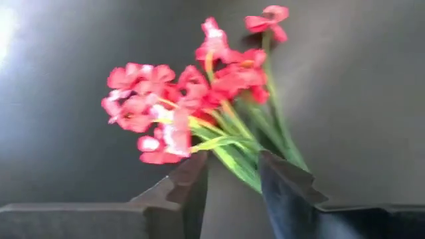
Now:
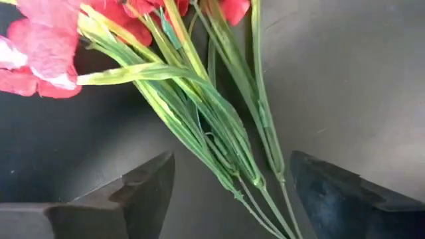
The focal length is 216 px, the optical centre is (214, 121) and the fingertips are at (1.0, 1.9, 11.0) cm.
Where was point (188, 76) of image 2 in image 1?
[242, 139]
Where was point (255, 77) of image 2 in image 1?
[282, 132]
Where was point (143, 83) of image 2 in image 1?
[214, 148]
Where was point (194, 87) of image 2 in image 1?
[247, 145]
